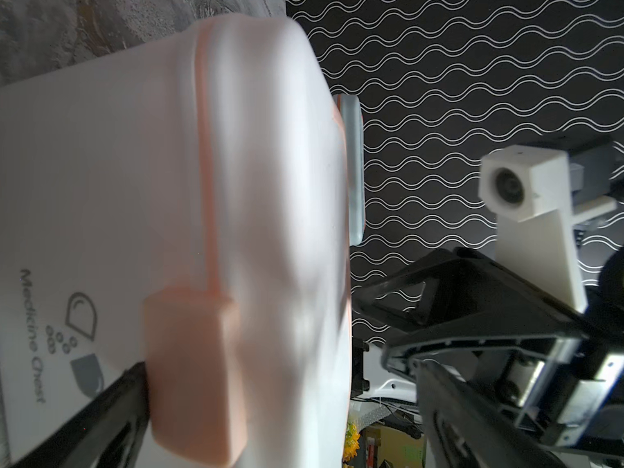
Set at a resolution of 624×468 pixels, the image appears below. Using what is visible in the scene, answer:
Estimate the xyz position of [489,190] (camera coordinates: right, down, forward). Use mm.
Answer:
(108, -25, 179)

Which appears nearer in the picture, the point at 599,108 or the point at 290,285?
the point at 290,285

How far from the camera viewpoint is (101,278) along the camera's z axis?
0.091 metres

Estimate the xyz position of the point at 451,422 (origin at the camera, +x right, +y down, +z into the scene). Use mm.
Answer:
(42, 54, 89)

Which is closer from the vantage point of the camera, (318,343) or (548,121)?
(318,343)

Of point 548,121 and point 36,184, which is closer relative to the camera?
point 36,184

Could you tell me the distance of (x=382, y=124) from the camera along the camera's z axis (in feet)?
2.036

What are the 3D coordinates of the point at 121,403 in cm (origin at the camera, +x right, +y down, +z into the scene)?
(-5.4, 4.4, 7.4)

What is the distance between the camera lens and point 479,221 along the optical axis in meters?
0.613

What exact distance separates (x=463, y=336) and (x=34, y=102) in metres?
0.226

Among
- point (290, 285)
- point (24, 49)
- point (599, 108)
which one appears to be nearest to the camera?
point (290, 285)

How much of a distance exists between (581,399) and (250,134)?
0.203 metres

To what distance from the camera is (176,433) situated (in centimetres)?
8.5

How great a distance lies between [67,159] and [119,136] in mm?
26

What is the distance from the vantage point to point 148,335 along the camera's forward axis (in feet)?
0.269

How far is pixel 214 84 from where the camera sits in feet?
0.236

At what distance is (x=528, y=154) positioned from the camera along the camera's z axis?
0.533 ft

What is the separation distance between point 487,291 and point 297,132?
176mm

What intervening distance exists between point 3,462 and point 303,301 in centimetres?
17.4

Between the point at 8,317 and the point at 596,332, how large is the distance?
0.905 ft

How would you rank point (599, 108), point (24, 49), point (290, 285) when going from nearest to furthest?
point (290, 285), point (24, 49), point (599, 108)

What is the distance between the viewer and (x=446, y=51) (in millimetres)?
571

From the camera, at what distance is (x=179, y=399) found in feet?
0.271
